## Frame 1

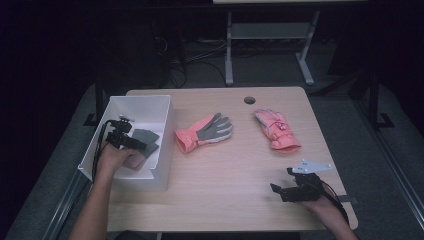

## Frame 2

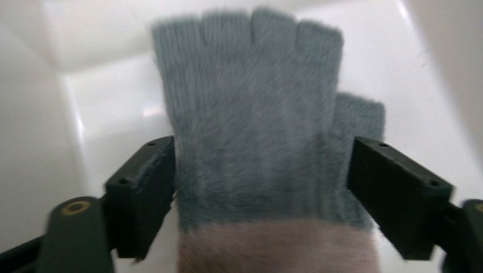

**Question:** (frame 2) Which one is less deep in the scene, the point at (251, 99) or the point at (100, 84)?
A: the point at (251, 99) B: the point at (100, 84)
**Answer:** A

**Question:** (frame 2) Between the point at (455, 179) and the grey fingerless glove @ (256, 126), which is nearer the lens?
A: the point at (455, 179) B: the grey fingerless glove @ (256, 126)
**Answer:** B

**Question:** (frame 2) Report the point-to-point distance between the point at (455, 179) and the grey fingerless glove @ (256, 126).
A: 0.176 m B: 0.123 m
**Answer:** B

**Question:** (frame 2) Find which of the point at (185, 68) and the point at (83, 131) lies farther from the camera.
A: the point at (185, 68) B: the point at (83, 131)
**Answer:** B

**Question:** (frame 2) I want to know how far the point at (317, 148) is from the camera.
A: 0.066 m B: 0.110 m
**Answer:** B

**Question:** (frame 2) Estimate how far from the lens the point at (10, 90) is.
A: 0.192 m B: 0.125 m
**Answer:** B

